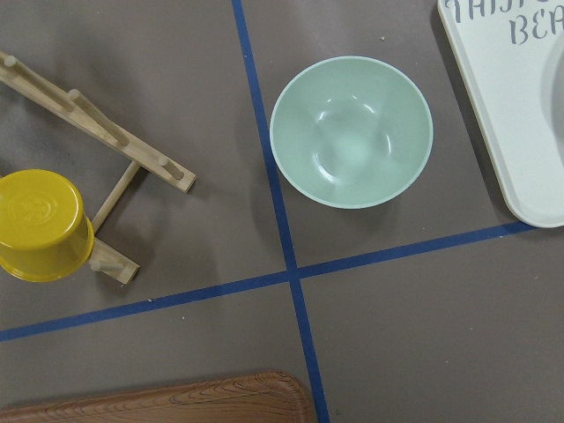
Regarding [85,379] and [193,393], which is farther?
[85,379]

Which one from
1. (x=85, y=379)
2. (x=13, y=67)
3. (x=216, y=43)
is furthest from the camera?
(x=216, y=43)

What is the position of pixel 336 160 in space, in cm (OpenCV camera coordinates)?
(5.1, -4.9, 38.2)

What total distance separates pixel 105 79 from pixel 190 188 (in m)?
0.155

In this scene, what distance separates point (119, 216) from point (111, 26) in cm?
21.2

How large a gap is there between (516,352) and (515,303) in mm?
41

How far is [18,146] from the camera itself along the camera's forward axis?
425 millimetres

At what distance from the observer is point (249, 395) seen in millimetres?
350

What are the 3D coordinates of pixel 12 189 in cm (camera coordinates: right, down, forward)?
(-19.8, -1.7, 30.0)

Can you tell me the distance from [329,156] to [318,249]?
0.088 m

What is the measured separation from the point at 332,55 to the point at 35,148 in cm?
32.1

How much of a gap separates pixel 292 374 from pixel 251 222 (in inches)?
5.61

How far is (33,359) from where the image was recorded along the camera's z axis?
0.384 m

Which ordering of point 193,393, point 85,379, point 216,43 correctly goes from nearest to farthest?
point 193,393 → point 85,379 → point 216,43

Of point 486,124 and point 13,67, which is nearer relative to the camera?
point 13,67

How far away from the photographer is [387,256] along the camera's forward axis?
374 millimetres

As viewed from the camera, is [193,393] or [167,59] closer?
[193,393]

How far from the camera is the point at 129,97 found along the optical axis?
0.426m

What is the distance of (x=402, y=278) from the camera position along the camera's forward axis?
0.370 meters

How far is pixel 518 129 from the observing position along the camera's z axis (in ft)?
1.254

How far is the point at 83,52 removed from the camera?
44.1 cm

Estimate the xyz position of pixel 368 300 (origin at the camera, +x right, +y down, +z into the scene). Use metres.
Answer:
(0.078, 0.079, 0.369)

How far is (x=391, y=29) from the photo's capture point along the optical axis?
415mm
